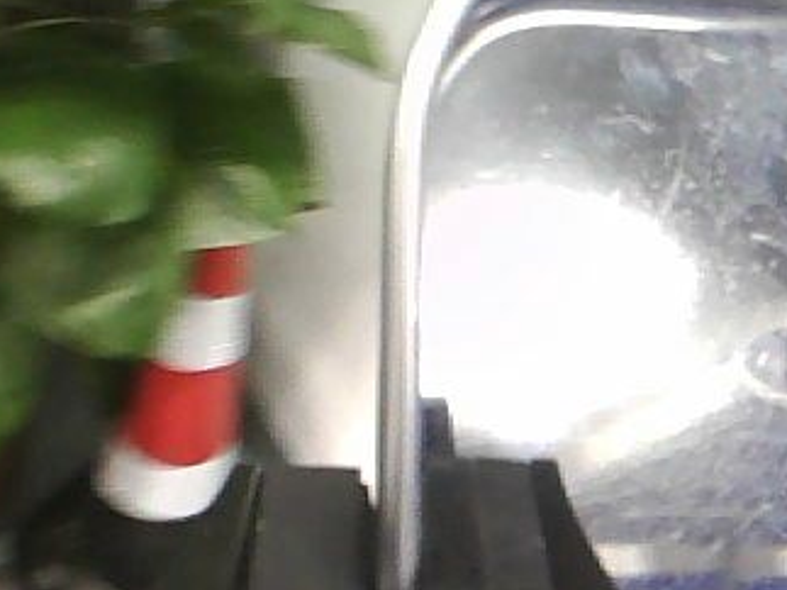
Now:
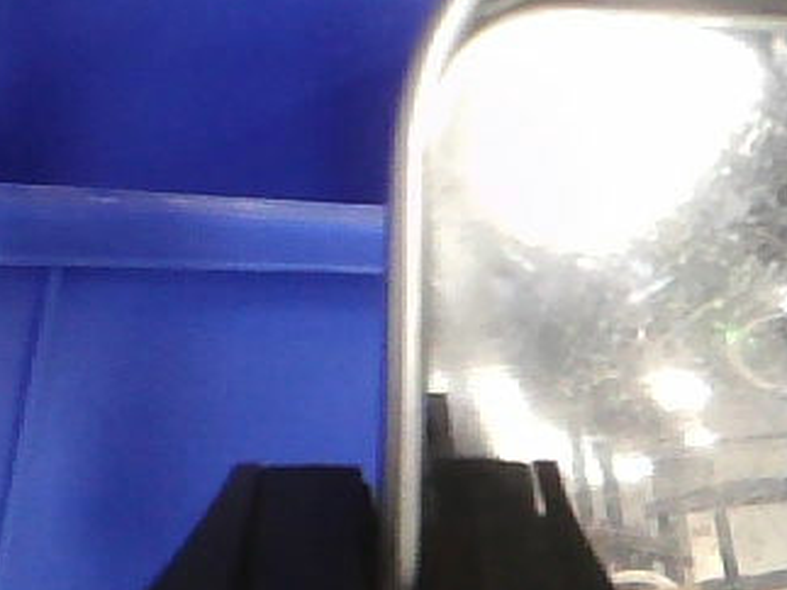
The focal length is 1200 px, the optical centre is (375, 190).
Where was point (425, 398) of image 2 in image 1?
[422, 403]
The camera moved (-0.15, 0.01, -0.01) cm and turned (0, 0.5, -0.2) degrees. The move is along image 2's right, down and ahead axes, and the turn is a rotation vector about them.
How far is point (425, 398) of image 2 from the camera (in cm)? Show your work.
In image 1: (422, 403)
Lens distortion: small
Without the rotation = (422, 403) rotated by (0, -0.5, 0.2) degrees = (411, 403)
Shift in x = 411 − 425 = -14 px
Pixels from centre = 411 − 375 = 36 px
Depth = (focal length × move right − pixels from centre × move ahead) / shift = (1200 × (-0.15) − 36 × (-0.01)) / (-14) = (-180 − (-0.36)) / (-14) = -179.64 / (-14) = 12.8 cm
